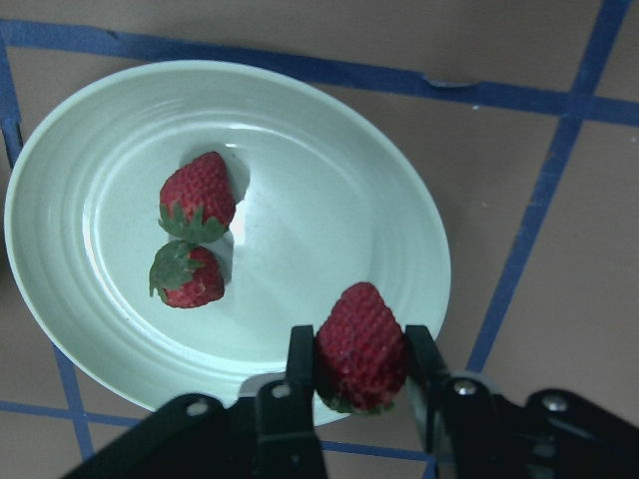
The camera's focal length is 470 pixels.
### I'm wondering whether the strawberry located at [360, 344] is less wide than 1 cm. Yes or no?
no

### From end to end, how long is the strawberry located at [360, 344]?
roughly 3.9 cm

